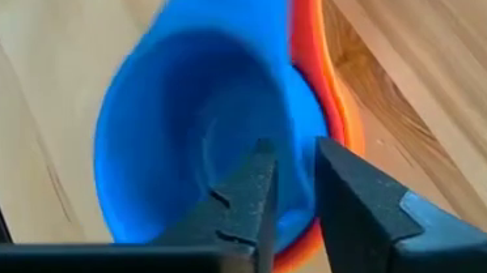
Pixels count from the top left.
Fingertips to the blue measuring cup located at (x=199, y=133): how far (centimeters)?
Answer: approximately 4.0 cm
